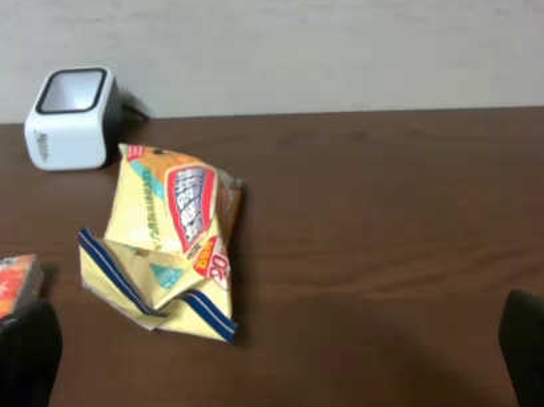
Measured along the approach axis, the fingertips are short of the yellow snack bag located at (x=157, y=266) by 16.5 cm.
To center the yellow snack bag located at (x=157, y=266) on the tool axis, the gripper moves 7.8 cm to the left and 10.1 cm down.
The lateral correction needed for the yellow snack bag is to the left.
